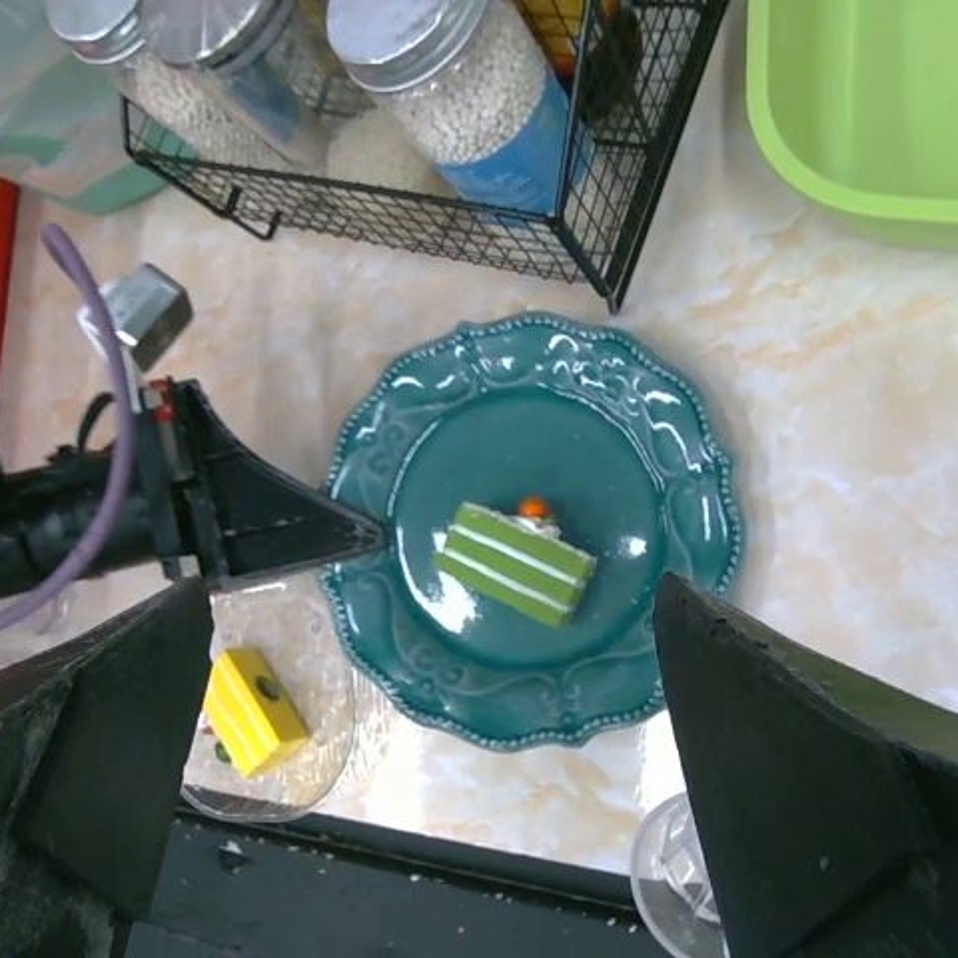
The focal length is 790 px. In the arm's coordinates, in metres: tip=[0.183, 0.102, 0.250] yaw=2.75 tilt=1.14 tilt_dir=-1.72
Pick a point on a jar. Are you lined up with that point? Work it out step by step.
Jar: pixel (458, 68)
Where the gripper would land if it went straight down: (673, 627)
Offset right in the picture ≈ -0.029 m
Offset up in the picture ≈ 0.176 m
Picture right, in the arm's axes = (cos(yaw), sin(yaw)) = (cos(2.75), sin(2.75)) = (-0.924, 0.382)
Picture up, in the arm's axes = (-sin(yaw), cos(yaw)) = (-0.382, -0.924)
Move = offset right · picture right + offset up · picture up = -0.029 · (-0.924, 0.382) + 0.176 · (-0.382, -0.924) = (-0.040, -0.174) m
New position = tip + move = (0.183, 0.102) + (-0.040, -0.174) = (0.143, -0.072) m
Length of the move = √((-0.040)² + (-0.174)²) = 0.179 m
Lined up (within 0.02 m)? 0.179 ≥ 0.02, so no
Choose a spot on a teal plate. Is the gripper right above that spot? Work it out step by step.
Teal plate: pixel (531, 404)
Where the gripper would land if it went straight down: (673, 627)
Offset right in the picture ≈ -0.061 m
Offset up in the picture ≈ 0.110 m
Picture right, in the arm's axes = (cos(yaw), sin(yaw)) = (cos(2.75), sin(2.75)) = (-0.924, 0.382)
Picture up, in the arm's axes = (-sin(yaw), cos(yaw)) = (-0.382, -0.924)
Move = offset right · picture right + offset up · picture up = -0.061 · (-0.924, 0.382) + 0.110 · (-0.382, -0.924) = (0.014, -0.125) m
New position = tip + move = (0.183, 0.102) + (0.014, -0.125) = (0.197, -0.023) m
Length of the move = √(0.014² + (-0.125)²) = 0.126 m
Lined up (within 0.02 m)? 0.126 ≥ 0.02, so no
